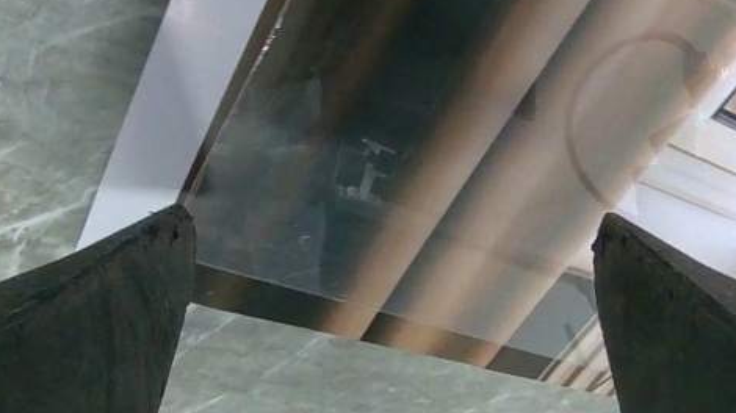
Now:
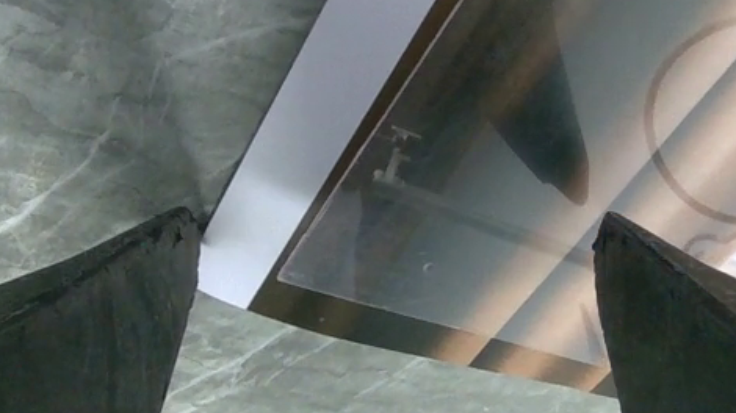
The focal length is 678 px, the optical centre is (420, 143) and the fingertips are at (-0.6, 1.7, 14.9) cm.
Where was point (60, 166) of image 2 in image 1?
out of view
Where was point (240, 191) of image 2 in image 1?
[116, 169]
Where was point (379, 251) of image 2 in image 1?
[257, 224]
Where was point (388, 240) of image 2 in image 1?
[265, 213]
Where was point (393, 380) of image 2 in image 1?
[296, 360]
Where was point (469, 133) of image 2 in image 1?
[323, 111]
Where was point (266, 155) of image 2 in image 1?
[138, 135]
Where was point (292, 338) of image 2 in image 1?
[193, 316]
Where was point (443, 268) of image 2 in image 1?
[319, 240]
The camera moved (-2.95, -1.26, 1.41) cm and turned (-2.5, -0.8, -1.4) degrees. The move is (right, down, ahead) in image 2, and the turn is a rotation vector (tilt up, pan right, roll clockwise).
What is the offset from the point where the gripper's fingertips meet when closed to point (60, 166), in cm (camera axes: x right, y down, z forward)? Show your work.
Same point in image 1: out of view, so can't triangulate
Depth by eye: about 13.7 cm
Right of the camera = (x - centre x) * depth / focal length = (60 - 420) * 13.7 / 678 = -7.3 cm
Down from the camera = (y - centre y) * depth / focal length = (166 - 143) * 13.7 / 678 = 0.5 cm
From the fingertips = (right, down, depth) - fingertips = (-7.3, 0.5, 13.7) - (-0.6, 1.7, 14.9) = (-6.7, -1.2, -1.2) cm
Is that point where the fingertips would close? no
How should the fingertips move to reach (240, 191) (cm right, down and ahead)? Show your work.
Same point in image 1: (116, 169)
Lens distortion: small
With the camera's turn undone = (116, 169) rotated by (2.5, 0.8, 1.4) degrees = (127, 132)
Disparity in x = 127 - 240 = -113 px
Pixels from centre = 127 - 420 = -293 px
Depth = (focal length * move right - pixels from centre * move ahead) / disparity = (678 * (-2.95) - (-293) * 1.41) / (-113) = (-2000.1 - (-413.13)) / (-113) = -1586.97 / (-113) = 14.0 cm
Right of the camera = (x - centre x) * depth / focal length = (240 - 420) * 14.0 / 678 = -3.7 cm
Down from the camera = (y - centre y) * depth / focal length = (191 - 143) * 14.0 / 678 = 1.0 cm
From the fingertips = (right, down, depth) - fingertips = (-3.7, 1.0, 14.0) - (-0.6, 1.7, 14.9) = (-3.1, -0.7, -0.9) cm
Is that point where the fingertips would close? maybe
